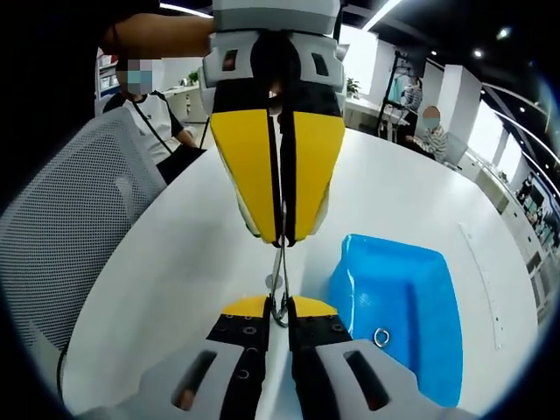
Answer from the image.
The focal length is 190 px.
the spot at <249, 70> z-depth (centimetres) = 7
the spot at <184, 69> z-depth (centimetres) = 253
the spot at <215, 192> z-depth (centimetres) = 25
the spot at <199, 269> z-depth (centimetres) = 16
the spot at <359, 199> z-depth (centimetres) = 28
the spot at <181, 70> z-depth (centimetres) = 251
